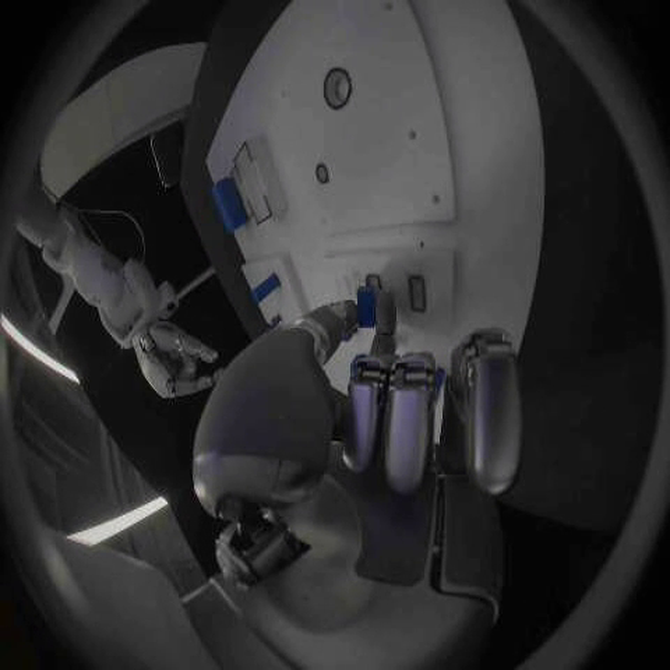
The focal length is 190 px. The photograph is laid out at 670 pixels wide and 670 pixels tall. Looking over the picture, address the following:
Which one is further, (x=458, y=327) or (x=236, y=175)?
(x=236, y=175)

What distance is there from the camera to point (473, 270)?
0.321 feet

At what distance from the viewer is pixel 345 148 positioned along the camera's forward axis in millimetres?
101

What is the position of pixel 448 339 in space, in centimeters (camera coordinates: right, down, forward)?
(8.8, 0.2, 13.7)

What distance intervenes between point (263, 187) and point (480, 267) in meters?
0.188

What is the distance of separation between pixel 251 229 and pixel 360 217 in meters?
0.193

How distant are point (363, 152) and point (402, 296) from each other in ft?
0.278

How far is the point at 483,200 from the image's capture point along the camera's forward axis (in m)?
0.074

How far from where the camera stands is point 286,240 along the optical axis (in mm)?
207

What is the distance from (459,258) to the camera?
0.331 ft

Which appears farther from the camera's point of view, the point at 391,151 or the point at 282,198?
the point at 282,198

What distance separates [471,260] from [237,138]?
252mm

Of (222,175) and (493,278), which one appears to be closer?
(493,278)

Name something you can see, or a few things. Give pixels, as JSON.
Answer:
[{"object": "small blue peg", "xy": [366, 306]}]

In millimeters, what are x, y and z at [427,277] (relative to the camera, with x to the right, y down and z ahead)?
(59, -31, 116)

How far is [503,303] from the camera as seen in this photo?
93 millimetres

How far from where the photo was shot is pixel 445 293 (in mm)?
112

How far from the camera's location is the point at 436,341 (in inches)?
5.75
